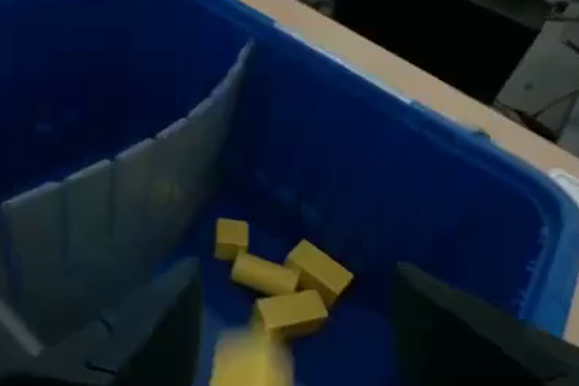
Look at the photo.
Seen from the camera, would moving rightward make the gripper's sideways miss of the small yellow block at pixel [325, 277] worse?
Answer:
No.
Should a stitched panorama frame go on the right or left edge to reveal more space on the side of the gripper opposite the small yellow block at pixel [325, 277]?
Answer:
Left.
